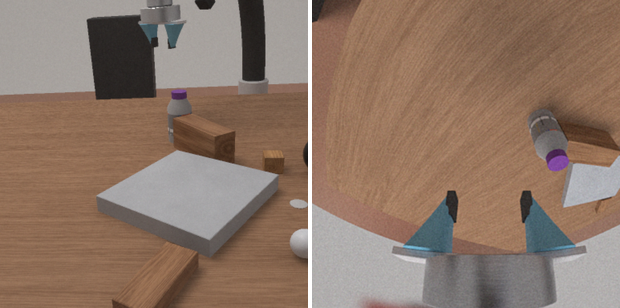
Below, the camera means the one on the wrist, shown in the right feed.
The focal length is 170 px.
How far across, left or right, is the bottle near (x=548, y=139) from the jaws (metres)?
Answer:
It's 0.079 metres right.
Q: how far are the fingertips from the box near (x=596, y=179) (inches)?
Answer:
Roughly 14.1 inches.
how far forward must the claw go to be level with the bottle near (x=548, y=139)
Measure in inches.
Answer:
Close to 4.0 inches.
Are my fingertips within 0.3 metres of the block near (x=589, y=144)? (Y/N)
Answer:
Y.
